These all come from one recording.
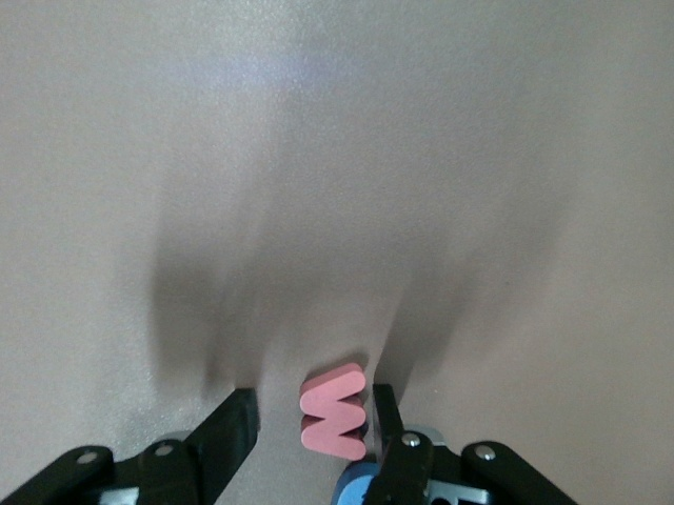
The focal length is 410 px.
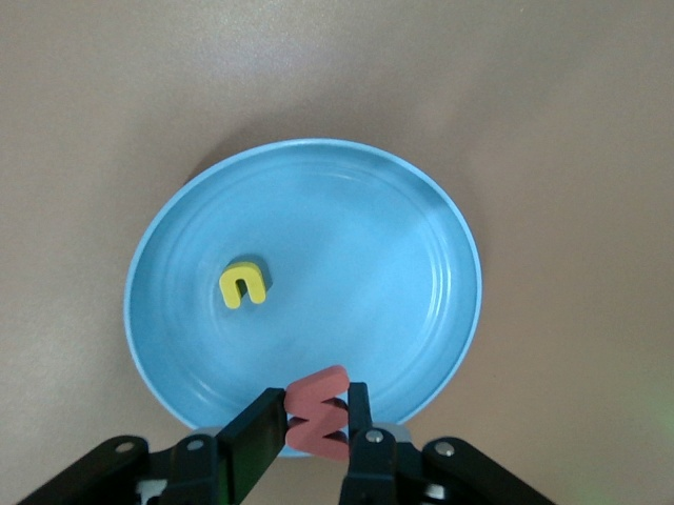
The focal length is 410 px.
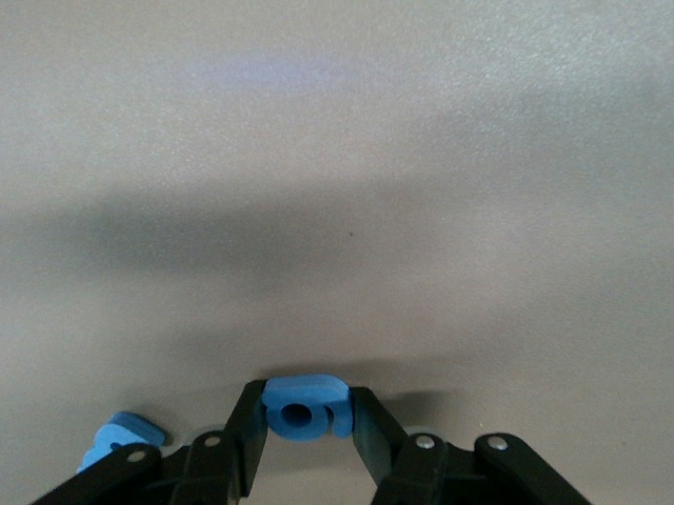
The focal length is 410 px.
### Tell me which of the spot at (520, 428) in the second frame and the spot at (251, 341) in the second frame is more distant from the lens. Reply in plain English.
Comparing the spot at (520, 428) in the second frame with the spot at (251, 341) in the second frame, the object at greater depth is the spot at (520, 428) in the second frame.

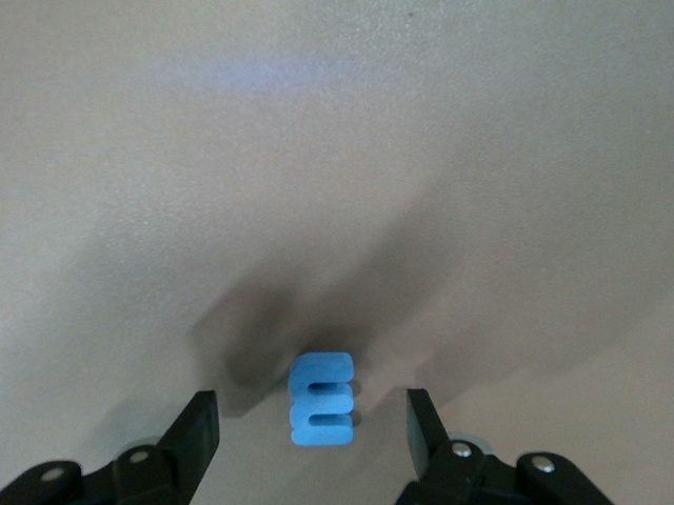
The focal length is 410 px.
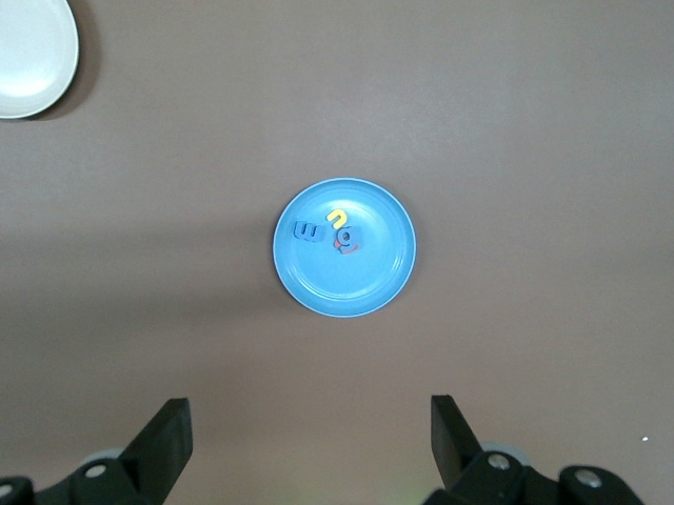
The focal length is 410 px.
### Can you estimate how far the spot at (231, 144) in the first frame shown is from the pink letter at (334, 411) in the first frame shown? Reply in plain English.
The segment joining the pink letter at (334, 411) in the first frame shown and the spot at (231, 144) in the first frame shown has a length of 10.0 centimeters.

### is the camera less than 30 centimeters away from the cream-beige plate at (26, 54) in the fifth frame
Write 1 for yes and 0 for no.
0

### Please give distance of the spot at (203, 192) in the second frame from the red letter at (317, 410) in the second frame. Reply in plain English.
Straight-line distance, the spot at (203, 192) in the second frame to the red letter at (317, 410) in the second frame: 12.0 centimeters.

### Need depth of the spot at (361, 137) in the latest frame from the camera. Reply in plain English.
Along the camera's viewing axis, the spot at (361, 137) in the latest frame is 56.0 centimeters out.

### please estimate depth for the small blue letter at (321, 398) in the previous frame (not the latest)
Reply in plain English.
The picture puts the small blue letter at (321, 398) in the previous frame (not the latest) at a depth of 14.9 centimeters.

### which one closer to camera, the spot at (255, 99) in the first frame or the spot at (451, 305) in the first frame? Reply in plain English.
Of the spot at (255, 99) in the first frame and the spot at (451, 305) in the first frame, the one in front from the camera's view is the spot at (255, 99) in the first frame.

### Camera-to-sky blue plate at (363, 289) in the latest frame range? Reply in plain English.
Seen from the camera, the sky blue plate at (363, 289) in the latest frame lies at a depth of 59.7 centimeters.

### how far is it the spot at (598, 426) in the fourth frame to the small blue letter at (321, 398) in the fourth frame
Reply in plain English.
The spot at (598, 426) in the fourth frame and the small blue letter at (321, 398) in the fourth frame sit about 11.6 centimeters from each other.

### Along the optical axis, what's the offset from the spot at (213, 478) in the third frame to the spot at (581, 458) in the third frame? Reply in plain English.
Behind the spot at (213, 478) in the third frame, at a greater camera distance, sits the spot at (581, 458) in the third frame, by 5.4 centimeters.

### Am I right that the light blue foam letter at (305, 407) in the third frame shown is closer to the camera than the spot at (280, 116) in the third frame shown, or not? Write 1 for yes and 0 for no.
0

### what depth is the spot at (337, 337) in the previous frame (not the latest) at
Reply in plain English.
From where the picture was taken, the spot at (337, 337) in the previous frame (not the latest) is about 15.2 centimeters away.

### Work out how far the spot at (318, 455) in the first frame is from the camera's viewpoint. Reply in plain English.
Measured from the camera, the spot at (318, 455) in the first frame is 15.8 centimeters away.

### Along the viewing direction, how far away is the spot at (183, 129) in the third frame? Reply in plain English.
The camera sees the spot at (183, 129) in the third frame at a depth of 13.2 centimeters.

